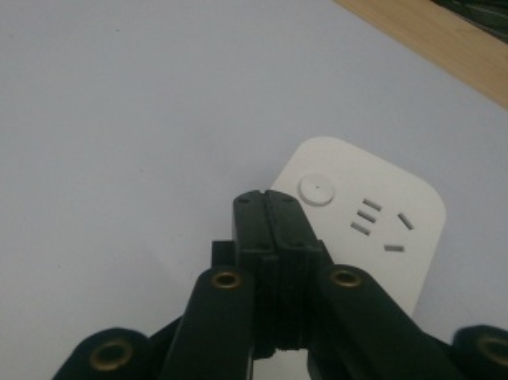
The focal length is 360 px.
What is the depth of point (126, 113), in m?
0.209
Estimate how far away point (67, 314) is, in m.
0.152
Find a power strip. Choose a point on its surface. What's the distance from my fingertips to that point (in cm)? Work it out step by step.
Where the fingertips would meet: at (251, 219), depth ≈ 11.2 cm
Power strip: at (373, 209), depth ≈ 14.6 cm
Forward = object depth − fingertip depth = 14.6 − 11.2 = 3.4 cm
Right of the fingertips ≈ 5.2 cm
Down from the fingertips ≈ -0.2 cm
Total distance = √(forward² + right² + down²) = √(3.4² + 5.2² + (-0.2)²) = 6.2 cm
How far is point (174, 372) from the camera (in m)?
0.050
